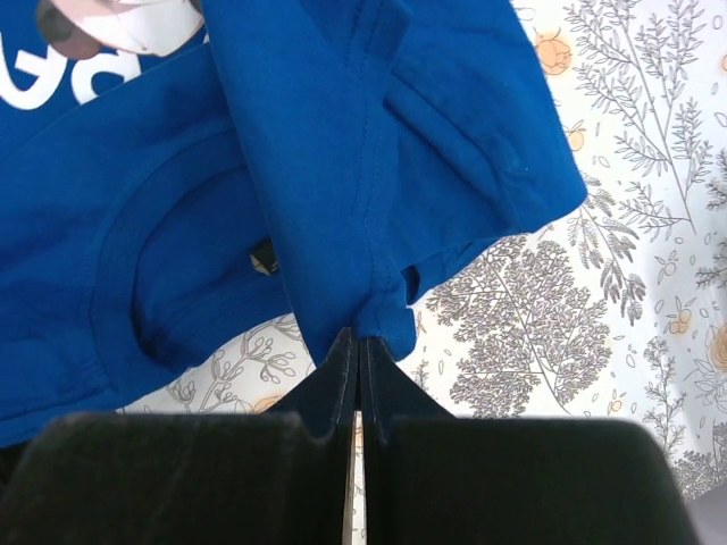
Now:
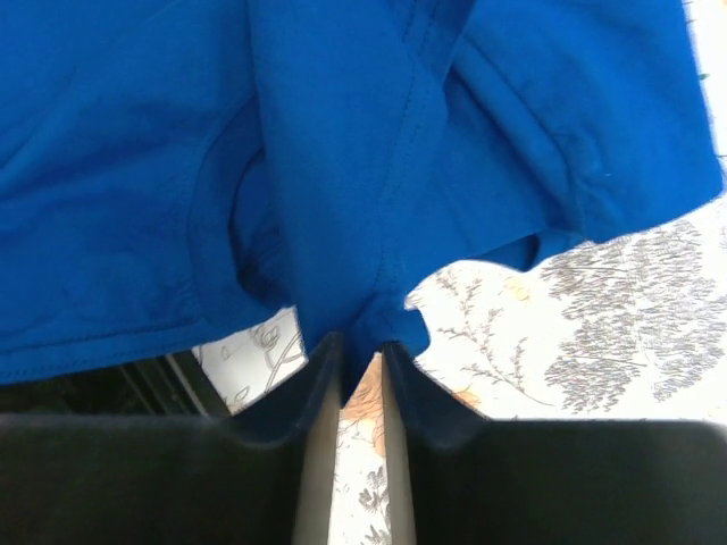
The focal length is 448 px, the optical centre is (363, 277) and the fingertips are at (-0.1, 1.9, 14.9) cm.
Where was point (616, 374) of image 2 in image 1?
[517, 384]
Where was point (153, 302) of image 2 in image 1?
[60, 379]
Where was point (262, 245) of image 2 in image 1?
[168, 313]
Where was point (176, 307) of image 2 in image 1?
[83, 381]
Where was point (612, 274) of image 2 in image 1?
[494, 296]
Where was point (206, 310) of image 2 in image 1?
[111, 380]
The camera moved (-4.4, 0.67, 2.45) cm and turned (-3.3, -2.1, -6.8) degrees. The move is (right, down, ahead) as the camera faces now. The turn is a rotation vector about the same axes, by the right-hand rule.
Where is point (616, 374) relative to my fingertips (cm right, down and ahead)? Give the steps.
In image 1: (517, 384)
Lens distortion: small
With the camera's turn undone = (517, 384) rotated by (3.3, 2.1, 6.8) degrees = (521, 377)
Shift in x = 521 − 616 = -95 px
Pixels from centre = 521 − 363 = 158 px
Depth = (focal length × move right − pixels from centre × move ahead) ÷ shift = (448 × (-4.4) − 158 × 2.45) ÷ (-95) = (-1971.2 − 387.1) ÷ (-95) = -2358.3 ÷ (-95) = 24.8 cm
Right of the camera = (x − centre x) × depth ÷ focal length = (616 − 363) × 24.8 ÷ 448 = 14.0 cm
Down from the camera = (y − centre y) × depth ÷ focal length = (374 − 277) × 24.8 ÷ 448 = 5.4 cm
From the fingertips = (right, down, depth) − fingertips = (14.0, 5.4, 24.8) − (-0.1, 1.9, 14.9) = (14.1, 3.5, 9.9) cm
Between the fingers? no
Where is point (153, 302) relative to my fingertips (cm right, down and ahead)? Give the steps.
In image 1: (60, 379)
Lens distortion: small
With the camera's turn undone = (60, 379) rotated by (3.3, 2.1, 6.8) degrees = (78, 316)
Shift in x = 78 − 153 = -75 px
Pixels from centre = 78 − 363 = -285 px
Depth = (focal length × move right − pixels from centre × move ahead) ÷ shift = (448 × (-4.4) − (-285) × 2.45) ÷ (-75) = (-1971.2 − (-698.25)) ÷ (-75) = -1272.95 ÷ (-75) = 17.0 cm
Right of the camera = (x − centre x) × depth ÷ focal length = (153 − 363) × 17.0 ÷ 448 = -8.0 cm
Down from the camera = (y − centre y) × depth ÷ focal length = (302 − 277) × 17.0 ÷ 448 = 0.9 cm
From the fingertips = (right, down, depth) − fingertips = (-8.0, 0.9, 17.0) − (-0.1, 1.9, 14.9) = (-7.9, -1.0, 2.1) cm
Between the fingers? no
